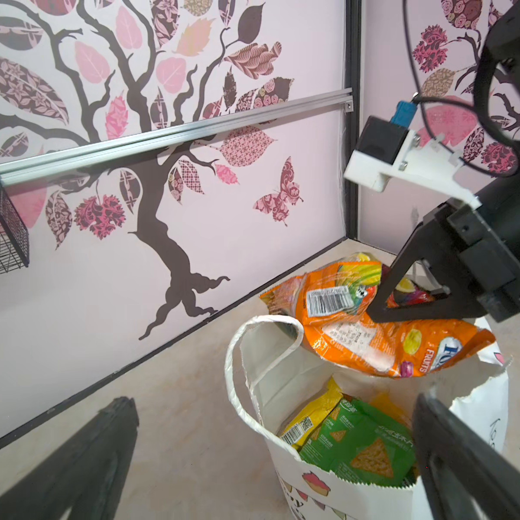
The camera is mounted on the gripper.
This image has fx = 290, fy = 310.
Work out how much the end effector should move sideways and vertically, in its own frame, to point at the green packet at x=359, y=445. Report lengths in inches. Shift 4.1 inches to the right and 9.7 inches down.
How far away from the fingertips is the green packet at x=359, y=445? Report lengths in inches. That's about 11.9 inches.
